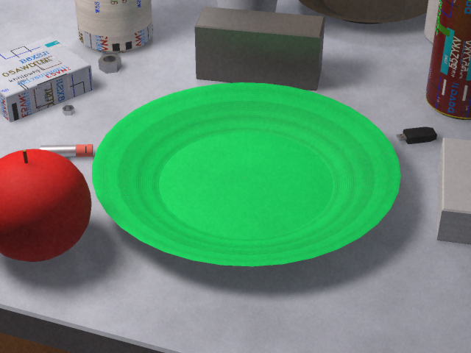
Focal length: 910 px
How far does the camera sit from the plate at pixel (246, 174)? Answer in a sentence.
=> Looking through the camera, the plate at pixel (246, 174) is about 75 cm away.
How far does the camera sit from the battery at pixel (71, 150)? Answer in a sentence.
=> Looking through the camera, the battery at pixel (71, 150) is about 77 cm away.
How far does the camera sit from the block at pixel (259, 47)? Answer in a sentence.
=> Looking through the camera, the block at pixel (259, 47) is about 84 cm away.
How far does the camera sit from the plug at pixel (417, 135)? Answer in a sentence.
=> Looking through the camera, the plug at pixel (417, 135) is about 79 cm away.
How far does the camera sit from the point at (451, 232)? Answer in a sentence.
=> Looking through the camera, the point at (451, 232) is about 68 cm away.
